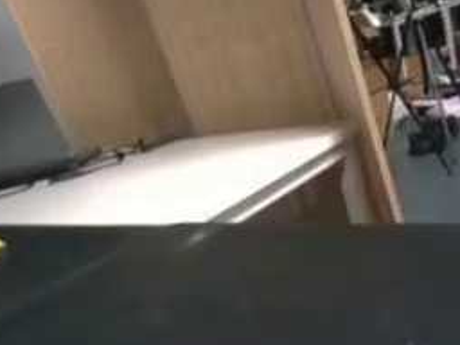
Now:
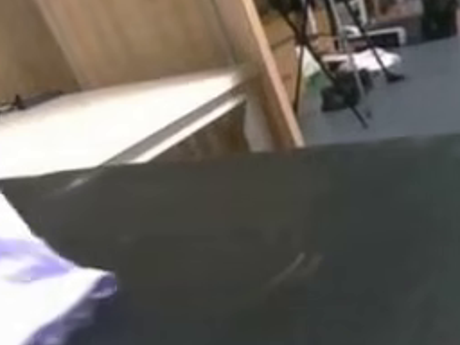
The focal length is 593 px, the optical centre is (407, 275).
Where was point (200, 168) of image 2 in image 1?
[309, 235]
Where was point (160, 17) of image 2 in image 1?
[272, 72]
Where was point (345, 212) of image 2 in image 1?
[450, 302]
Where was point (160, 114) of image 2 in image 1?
[269, 169]
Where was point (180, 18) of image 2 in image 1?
[290, 74]
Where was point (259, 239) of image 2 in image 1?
[367, 321]
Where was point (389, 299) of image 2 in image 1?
out of view
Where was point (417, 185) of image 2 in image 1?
out of view
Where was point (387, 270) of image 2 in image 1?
out of view
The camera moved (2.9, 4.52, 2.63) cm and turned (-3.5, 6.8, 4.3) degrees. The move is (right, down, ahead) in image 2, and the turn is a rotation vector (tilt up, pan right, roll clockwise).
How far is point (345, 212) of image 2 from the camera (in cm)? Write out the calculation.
Same point in image 1: (450, 302)
Lens distortion: small
Corrected for the turn = (450, 302) rotated by (3.5, -6.8, -4.3) degrees = (380, 265)
Parallax in y = 265 - 212 = 53 px
Pixels from centre = 265 - 275 = -10 px
Depth = (focal length * move down - pixels from centre * move ahead) / parallax = (593 * 4.52 - (-10) * 2.63) / 53 = (2680.36 - (-26.3)) / 53 = 2706.66 / 53 = 51.1 cm
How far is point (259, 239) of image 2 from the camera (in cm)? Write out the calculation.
Same point in image 1: (367, 321)
Lens distortion: small
Corrected for the turn = (367, 321) rotated by (3.5, -6.8, -4.3) degrees = (298, 291)
Parallax in y = 291 - 239 = 52 px
Pixels from centre = 291 - 275 = 16 px
Depth = (focal length * move down - pixels from centre * move ahead) / parallax = (593 * 4.52 - 16 * 2.63) / 52 = (2680.36 - 42.08) / 52 = 2638.28 / 52 = 50.7 cm
